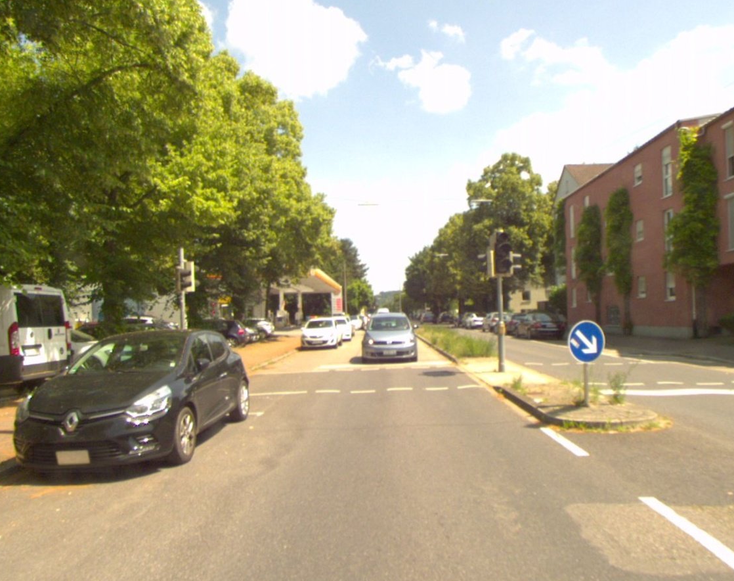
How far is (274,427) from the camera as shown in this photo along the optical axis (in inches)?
358

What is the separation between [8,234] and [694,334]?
24.6m

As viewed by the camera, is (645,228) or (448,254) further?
(448,254)

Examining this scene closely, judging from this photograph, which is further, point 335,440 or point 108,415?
point 335,440

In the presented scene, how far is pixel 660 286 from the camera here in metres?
27.5

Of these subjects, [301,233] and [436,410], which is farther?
[301,233]

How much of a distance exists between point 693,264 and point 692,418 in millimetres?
17790

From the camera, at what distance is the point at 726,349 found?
2073 centimetres

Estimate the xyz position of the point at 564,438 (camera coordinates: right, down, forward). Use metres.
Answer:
(2.48, 1.86, 7.37)

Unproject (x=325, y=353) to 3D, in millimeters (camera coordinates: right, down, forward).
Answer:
(-1735, 2749, 25841)

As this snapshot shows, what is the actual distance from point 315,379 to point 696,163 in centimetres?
1896

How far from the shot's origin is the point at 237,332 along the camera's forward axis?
2881cm

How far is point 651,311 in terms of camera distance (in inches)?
1117

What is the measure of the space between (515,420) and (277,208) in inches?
815

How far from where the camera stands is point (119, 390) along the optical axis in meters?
6.46

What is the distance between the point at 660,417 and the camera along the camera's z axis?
29.2 ft

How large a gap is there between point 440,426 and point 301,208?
82.1 feet

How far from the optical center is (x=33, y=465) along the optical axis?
5.79m

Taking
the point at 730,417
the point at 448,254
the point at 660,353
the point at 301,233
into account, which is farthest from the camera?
the point at 448,254

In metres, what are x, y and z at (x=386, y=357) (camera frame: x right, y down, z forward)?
(0.63, 2.15, 18.93)

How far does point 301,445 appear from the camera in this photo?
7.64 metres

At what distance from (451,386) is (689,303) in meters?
16.5

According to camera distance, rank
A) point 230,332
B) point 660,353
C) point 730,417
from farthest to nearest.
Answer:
point 230,332
point 660,353
point 730,417
